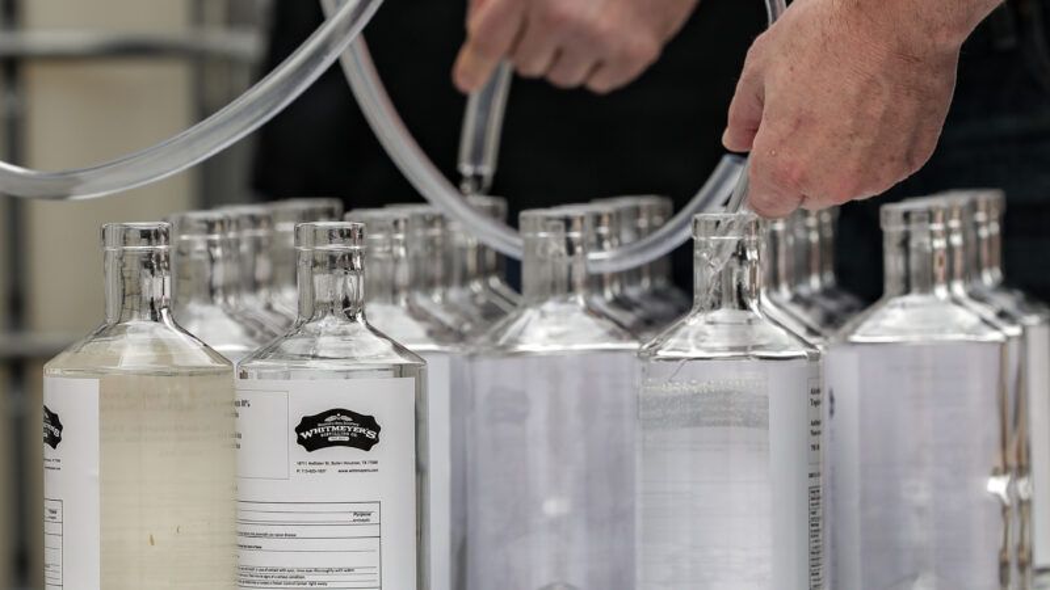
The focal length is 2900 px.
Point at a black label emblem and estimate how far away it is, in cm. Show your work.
Location: (337, 430)
Endpoints: (295, 432), (379, 429)
Size in pixels = sqrt((379 - 295)^2 + (432 - 429)^2) = 84 px
Physical size ≈ 3.9 cm
Depth = focal length * physical size / size in pixels = 2900 * 3.9 / 84 = 134.6 cm
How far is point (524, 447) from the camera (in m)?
1.488
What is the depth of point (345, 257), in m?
1.385
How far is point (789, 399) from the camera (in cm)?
136.6
